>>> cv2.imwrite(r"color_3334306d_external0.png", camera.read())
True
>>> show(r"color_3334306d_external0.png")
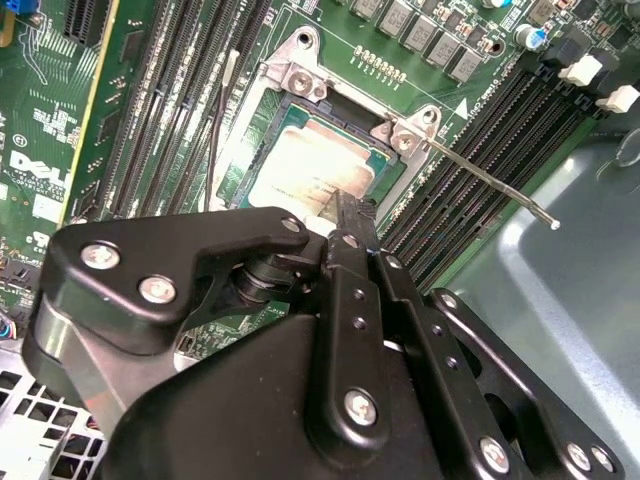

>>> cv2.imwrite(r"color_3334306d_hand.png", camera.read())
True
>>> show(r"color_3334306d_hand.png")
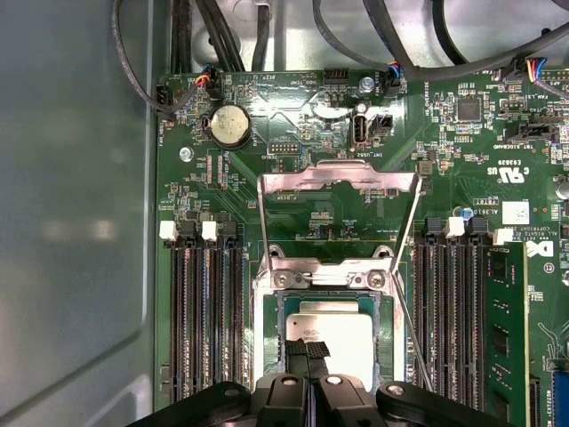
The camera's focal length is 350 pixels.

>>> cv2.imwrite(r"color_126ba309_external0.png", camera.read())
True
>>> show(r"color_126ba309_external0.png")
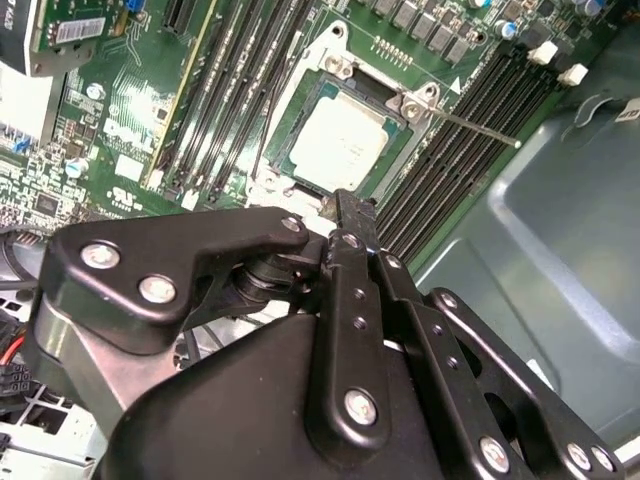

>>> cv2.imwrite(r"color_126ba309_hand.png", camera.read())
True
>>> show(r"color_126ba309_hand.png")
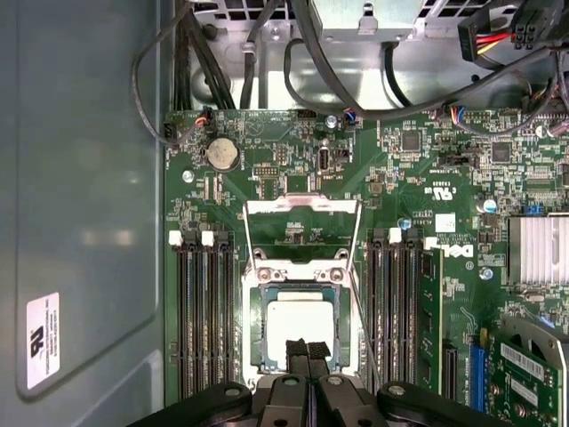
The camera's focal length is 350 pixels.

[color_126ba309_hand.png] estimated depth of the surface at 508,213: 0.23 meters.
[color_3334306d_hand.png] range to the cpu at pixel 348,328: 0.17 meters.
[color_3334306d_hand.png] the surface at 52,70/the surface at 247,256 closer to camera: The surface at 52,70.
